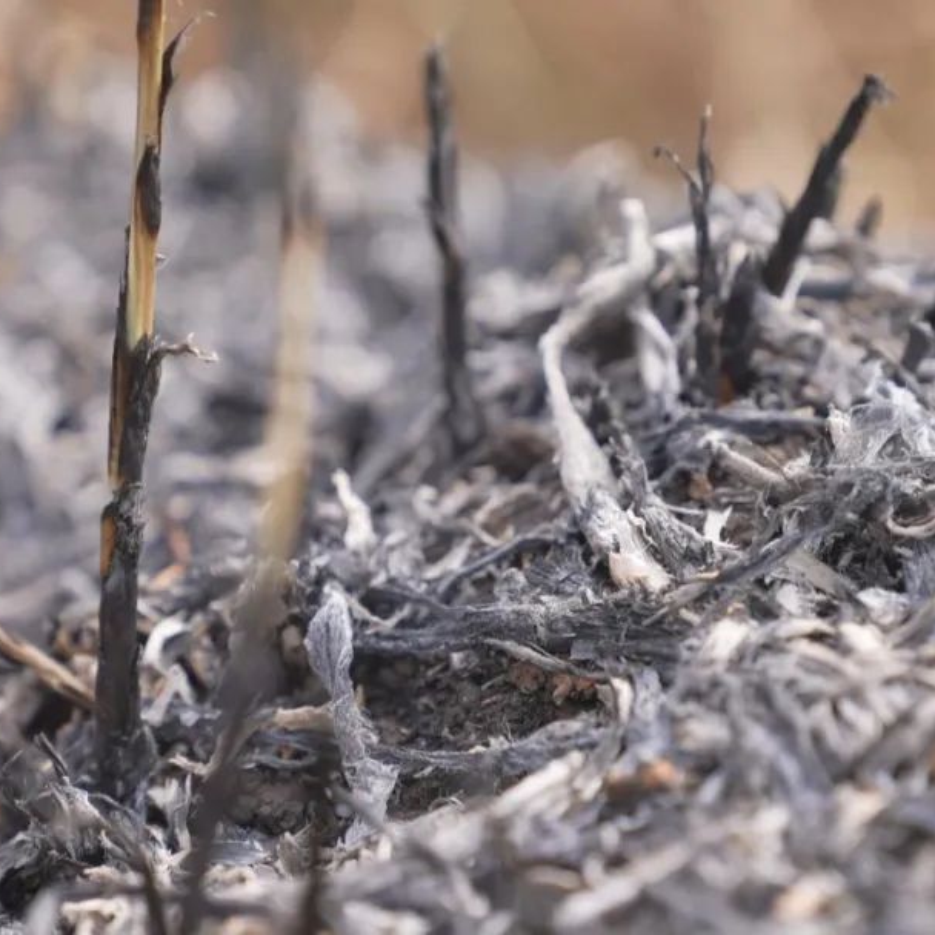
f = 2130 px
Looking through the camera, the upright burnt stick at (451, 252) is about 0.341 meters away.
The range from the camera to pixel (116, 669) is 0.272 meters.
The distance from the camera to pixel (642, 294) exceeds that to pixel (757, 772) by 0.109 meters.
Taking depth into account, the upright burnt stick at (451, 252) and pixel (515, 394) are 0.032 meters apart.
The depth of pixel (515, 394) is 0.363 meters.
